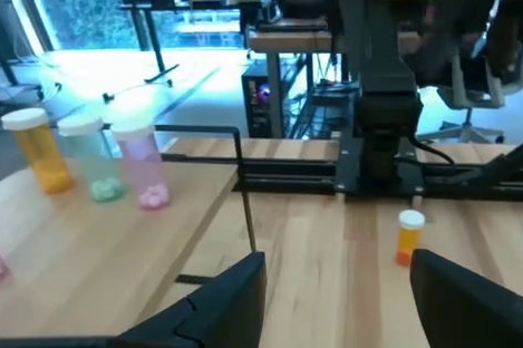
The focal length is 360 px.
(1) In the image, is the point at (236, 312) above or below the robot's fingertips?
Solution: The point at (236, 312) appears below the robot's fingertips in the image.
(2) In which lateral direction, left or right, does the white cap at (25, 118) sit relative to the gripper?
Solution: Should be left.
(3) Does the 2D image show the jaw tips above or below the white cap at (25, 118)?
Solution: In the 2D image, the jaw tips are below the white cap at (25, 118).
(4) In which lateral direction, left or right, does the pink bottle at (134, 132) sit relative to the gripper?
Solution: Should be left.
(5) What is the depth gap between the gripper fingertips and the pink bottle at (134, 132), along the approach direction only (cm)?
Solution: 13.3 centimeters forward.
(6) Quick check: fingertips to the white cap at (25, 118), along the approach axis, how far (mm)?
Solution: Something like 159 millimeters.
